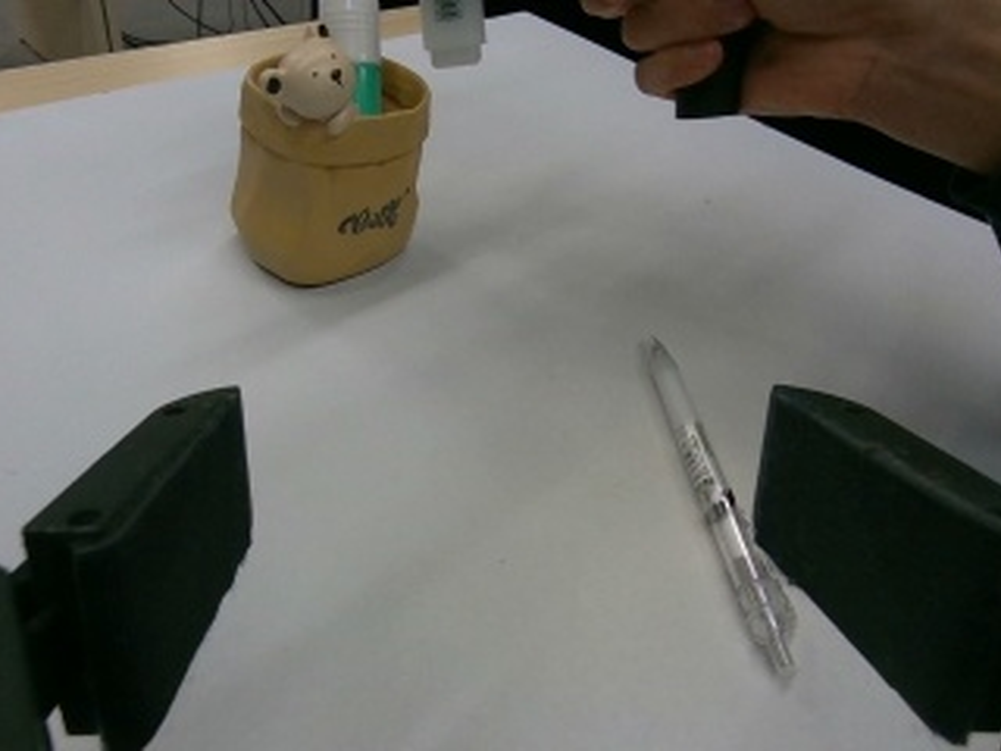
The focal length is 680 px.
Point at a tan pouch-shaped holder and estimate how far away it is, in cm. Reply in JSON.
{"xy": [323, 204], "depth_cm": 27.5}
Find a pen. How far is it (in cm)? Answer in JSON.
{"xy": [755, 583], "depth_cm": 22.5}
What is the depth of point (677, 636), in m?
0.215
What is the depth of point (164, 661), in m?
0.073
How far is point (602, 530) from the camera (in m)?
0.239
